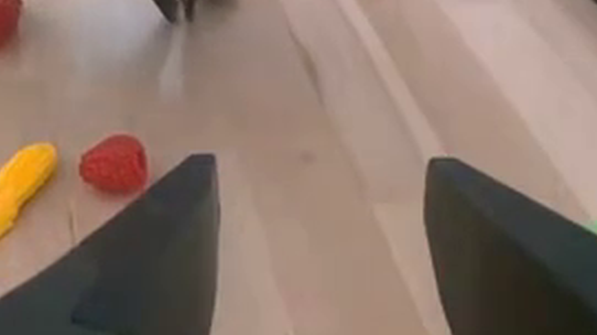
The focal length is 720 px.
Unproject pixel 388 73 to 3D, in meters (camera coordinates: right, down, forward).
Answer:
(0.046, -0.049, 0.369)

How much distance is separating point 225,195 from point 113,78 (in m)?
0.09

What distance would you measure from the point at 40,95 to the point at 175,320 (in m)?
0.27

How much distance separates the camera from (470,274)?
0.304ft

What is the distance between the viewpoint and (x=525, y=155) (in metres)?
0.34

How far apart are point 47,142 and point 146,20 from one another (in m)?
0.10

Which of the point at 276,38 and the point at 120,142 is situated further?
the point at 276,38

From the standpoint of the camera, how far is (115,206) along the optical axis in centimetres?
29.0

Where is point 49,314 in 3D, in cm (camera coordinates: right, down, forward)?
(-2.2, 1.3, 6.2)

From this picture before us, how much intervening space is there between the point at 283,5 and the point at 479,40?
4.36 inches

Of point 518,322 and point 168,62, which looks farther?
point 168,62

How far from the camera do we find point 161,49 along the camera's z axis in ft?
1.18

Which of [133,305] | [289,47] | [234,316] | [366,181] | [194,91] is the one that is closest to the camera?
[133,305]

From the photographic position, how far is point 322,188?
312 millimetres

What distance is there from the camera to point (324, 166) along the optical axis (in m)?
0.32

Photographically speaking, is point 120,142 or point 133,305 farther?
point 120,142

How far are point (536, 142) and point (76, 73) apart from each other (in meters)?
0.22

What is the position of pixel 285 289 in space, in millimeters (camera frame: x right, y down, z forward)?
(-6, 45, 276)

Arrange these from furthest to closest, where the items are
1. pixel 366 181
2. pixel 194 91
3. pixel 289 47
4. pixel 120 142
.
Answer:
pixel 289 47, pixel 194 91, pixel 366 181, pixel 120 142

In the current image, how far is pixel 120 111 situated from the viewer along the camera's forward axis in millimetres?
326

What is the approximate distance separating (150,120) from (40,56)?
71 millimetres

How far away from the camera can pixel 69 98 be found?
32.7 cm

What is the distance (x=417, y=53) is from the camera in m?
0.38
